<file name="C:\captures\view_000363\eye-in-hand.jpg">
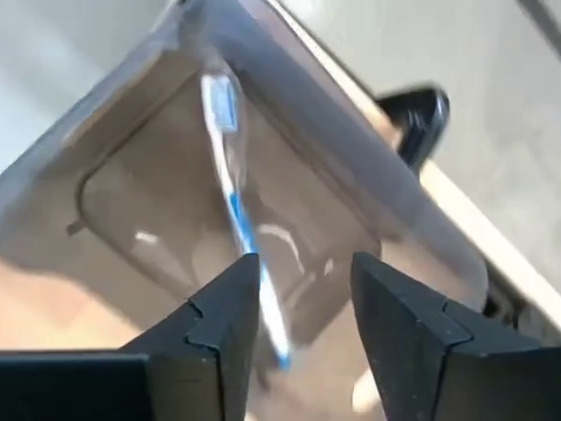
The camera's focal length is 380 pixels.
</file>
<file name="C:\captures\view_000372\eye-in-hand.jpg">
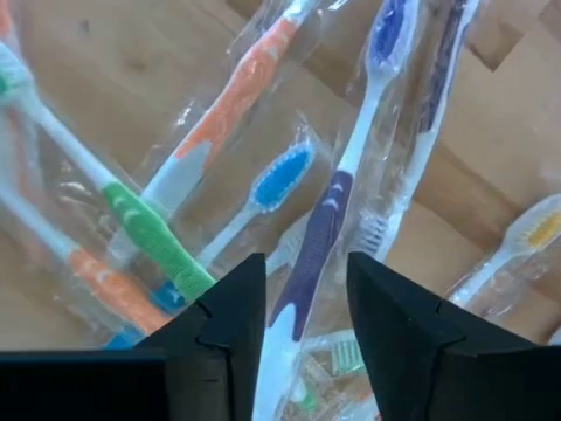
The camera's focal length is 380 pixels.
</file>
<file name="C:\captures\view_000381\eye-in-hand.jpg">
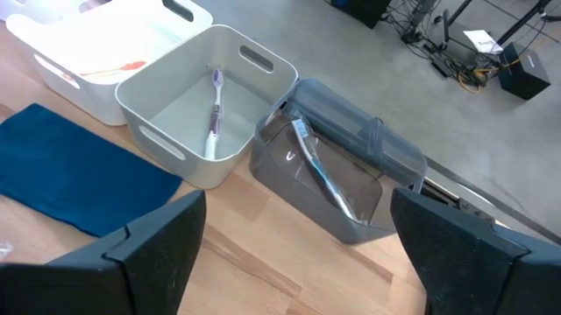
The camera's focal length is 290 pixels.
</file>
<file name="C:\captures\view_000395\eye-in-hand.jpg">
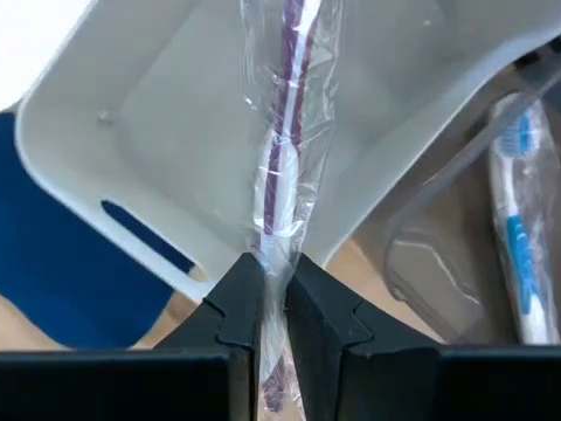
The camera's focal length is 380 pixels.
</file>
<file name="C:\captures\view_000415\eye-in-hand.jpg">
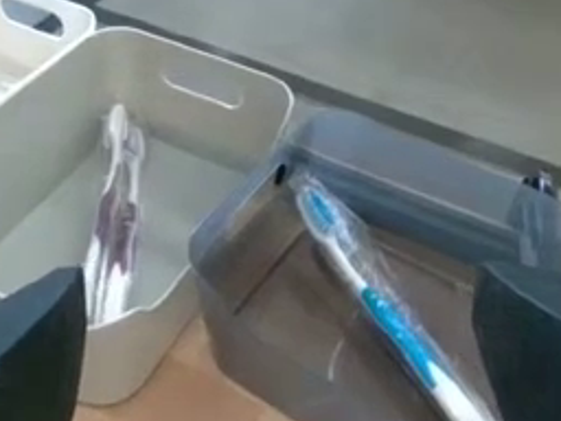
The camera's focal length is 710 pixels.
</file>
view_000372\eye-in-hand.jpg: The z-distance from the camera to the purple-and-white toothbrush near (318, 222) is 5.4in.
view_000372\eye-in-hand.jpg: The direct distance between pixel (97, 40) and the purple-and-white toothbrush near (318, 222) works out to 3.8in.
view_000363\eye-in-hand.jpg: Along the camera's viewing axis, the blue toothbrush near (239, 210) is 8.7in out.
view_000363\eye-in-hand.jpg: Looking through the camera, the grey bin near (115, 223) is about 8.5in away.
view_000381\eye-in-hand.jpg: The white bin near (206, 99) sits 16.1in from the camera.
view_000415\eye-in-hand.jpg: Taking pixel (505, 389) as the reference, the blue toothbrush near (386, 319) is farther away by 10.2in.
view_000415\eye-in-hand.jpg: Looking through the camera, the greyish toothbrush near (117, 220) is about 16.0in away.
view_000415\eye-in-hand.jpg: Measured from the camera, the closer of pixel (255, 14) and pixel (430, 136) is pixel (430, 136).
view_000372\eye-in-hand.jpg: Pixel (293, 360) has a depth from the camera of 5.7in.
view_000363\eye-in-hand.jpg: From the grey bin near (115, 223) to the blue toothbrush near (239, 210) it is 2.7in.
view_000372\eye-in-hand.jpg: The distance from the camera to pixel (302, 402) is 6.8in.
